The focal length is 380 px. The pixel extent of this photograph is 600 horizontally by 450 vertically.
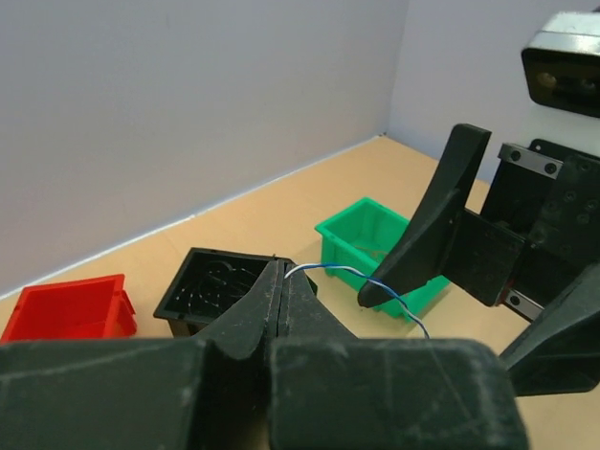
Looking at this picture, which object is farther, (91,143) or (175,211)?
(175,211)

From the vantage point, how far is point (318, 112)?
786mm

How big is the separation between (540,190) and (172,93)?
51.7cm

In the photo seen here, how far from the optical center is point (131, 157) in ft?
1.89

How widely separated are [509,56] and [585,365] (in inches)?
27.00

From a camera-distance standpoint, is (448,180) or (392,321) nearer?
(448,180)

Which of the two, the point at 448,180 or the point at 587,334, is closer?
the point at 587,334

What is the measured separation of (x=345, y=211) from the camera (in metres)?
0.58

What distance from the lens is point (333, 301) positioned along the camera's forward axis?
54.2 cm

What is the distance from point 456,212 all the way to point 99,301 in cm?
44.6

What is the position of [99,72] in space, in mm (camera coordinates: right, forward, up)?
(-264, 489, 200)

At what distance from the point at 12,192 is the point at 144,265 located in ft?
0.66

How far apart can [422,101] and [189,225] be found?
0.59m

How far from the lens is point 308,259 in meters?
0.61

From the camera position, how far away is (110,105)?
1.704 feet

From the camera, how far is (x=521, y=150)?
0.21 m

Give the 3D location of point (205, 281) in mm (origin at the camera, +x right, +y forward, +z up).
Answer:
(-128, 506, -77)

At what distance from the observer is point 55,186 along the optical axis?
1.720 feet

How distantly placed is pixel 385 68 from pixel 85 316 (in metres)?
0.76

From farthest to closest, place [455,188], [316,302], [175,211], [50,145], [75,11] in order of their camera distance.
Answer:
1. [175,211]
2. [50,145]
3. [75,11]
4. [455,188]
5. [316,302]

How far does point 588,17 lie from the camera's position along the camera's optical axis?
0.17 metres

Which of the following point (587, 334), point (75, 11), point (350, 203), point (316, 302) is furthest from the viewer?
point (350, 203)

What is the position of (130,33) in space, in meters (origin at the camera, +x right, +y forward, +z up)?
(-0.223, 0.491, 0.251)
